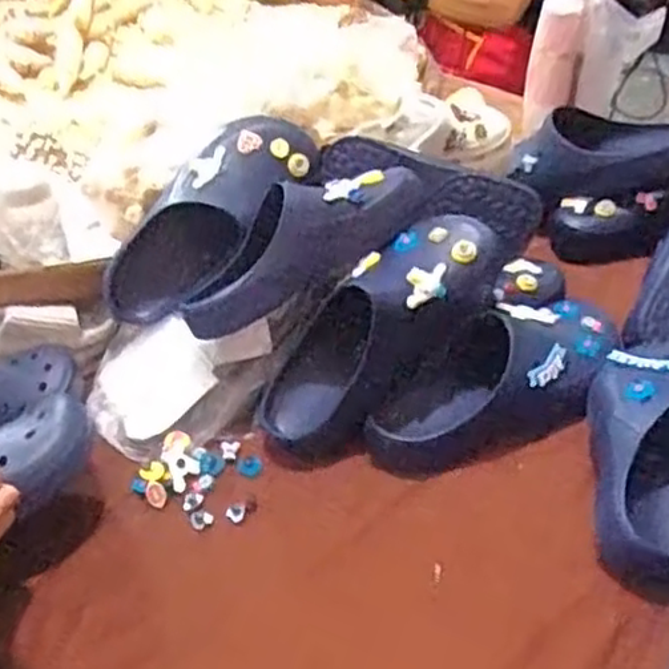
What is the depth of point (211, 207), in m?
0.915
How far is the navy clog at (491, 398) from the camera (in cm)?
86.7
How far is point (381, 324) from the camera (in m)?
0.817
